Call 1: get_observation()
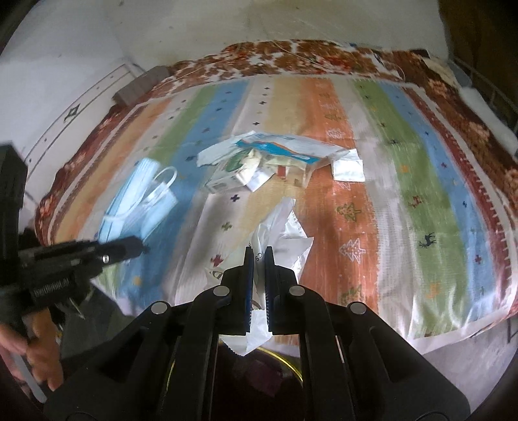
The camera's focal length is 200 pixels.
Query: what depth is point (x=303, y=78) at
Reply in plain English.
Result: It's roughly 25 inches from the lens.
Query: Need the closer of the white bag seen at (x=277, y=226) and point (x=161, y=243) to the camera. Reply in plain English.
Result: The white bag seen at (x=277, y=226) is closer.
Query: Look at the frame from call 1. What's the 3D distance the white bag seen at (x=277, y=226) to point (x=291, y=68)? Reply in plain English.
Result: 34 inches
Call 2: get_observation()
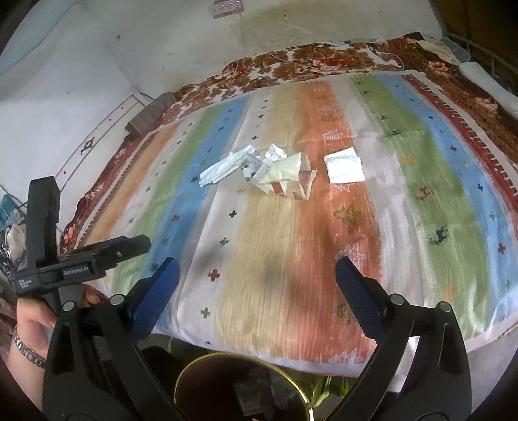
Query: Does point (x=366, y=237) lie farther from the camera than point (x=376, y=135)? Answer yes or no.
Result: No.
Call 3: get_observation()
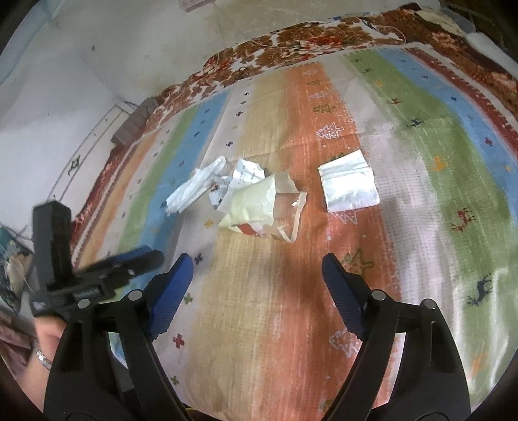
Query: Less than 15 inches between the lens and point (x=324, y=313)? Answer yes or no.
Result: Yes.
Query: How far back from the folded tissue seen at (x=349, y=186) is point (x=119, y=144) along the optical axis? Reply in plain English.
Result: That's about 30 inches.
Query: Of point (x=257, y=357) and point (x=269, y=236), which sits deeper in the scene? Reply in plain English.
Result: I think point (x=269, y=236).
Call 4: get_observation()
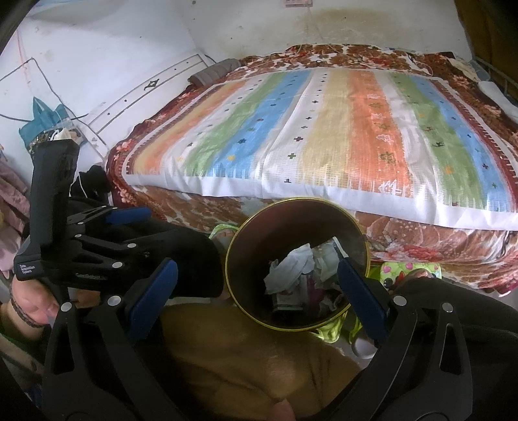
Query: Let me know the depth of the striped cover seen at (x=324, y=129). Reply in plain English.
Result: Looks like 17 inches.
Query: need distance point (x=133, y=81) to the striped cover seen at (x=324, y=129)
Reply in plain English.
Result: It's about 52 inches.
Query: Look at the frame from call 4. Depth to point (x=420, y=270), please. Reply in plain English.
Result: About 15 inches.
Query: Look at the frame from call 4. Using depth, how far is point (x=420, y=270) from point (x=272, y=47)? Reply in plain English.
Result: Close to 62 inches.
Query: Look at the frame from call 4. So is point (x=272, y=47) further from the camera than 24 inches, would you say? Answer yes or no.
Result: Yes.
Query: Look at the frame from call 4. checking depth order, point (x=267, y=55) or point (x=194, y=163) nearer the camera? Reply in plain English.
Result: Point (x=194, y=163), I think.
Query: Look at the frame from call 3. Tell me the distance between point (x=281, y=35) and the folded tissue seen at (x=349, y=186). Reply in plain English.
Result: roughly 34 inches
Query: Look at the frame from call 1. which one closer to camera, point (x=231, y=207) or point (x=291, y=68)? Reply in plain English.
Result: The closer one is point (x=231, y=207).
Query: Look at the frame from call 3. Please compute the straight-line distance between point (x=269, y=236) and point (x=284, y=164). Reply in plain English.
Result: It's about 4 inches.
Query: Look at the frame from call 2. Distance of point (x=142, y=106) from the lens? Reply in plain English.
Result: Approximately 49 inches.
